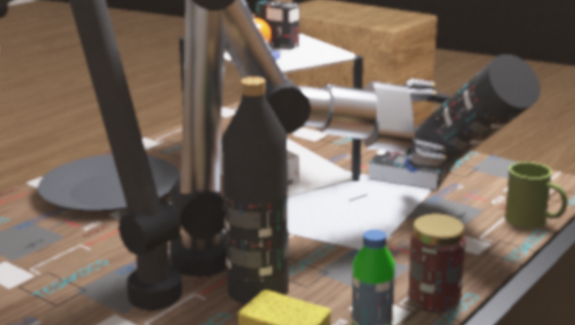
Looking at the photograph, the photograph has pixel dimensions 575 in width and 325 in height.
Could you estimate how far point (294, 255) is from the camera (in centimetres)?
132.3

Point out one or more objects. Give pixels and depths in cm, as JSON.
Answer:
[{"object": "box", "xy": [280, 24], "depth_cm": 152.4}, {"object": "sponge", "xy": [285, 321], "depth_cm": 110.1}, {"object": "bottle", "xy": [479, 109], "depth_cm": 125.7}, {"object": "plate", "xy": [98, 182], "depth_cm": 157.8}]

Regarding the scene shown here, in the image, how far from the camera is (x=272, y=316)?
1.111m

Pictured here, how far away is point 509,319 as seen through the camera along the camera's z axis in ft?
2.652

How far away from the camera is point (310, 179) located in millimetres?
1574

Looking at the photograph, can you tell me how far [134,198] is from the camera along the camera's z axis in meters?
1.143

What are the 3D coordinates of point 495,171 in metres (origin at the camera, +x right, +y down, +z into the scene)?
(0.394, 0.018, 1.616)

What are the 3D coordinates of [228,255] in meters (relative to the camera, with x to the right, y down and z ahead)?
(-0.081, 0.128, 1.187)

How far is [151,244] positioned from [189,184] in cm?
12.4

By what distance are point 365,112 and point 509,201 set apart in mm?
315

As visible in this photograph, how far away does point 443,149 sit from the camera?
52.14 inches

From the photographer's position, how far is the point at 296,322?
3.600ft

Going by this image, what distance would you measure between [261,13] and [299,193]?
33.1cm

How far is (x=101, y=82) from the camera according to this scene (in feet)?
3.656

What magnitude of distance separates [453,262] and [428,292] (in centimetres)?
5.5
